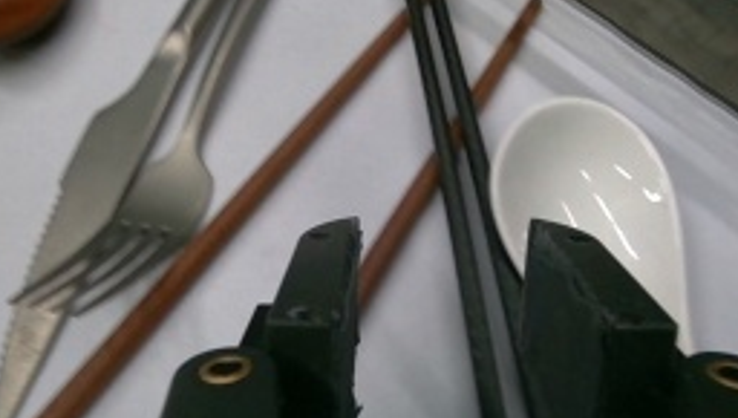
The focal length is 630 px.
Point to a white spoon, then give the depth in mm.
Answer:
(598, 185), 150 mm

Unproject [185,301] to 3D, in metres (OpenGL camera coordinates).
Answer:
(-0.045, -0.023, -0.156)

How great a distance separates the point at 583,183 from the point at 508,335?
4.1 centimetres

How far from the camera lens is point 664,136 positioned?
171 millimetres

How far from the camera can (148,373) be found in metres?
0.147

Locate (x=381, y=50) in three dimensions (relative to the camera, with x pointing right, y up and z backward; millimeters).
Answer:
(4, 48, -192)

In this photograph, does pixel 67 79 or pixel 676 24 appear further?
pixel 67 79

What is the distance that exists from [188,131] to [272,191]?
3.3 centimetres

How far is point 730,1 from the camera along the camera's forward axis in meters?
0.151

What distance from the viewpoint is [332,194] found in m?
0.168

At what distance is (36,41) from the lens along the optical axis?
0.211 metres

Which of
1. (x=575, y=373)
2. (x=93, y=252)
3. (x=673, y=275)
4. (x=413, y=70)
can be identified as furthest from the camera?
(x=413, y=70)

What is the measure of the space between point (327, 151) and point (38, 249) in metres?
0.081

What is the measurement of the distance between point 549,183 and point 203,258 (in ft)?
0.288

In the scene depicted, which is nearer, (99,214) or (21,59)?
(99,214)

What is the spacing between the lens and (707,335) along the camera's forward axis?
142mm

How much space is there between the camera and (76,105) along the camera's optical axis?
0.194 meters

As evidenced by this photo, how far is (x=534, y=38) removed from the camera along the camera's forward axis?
193 millimetres
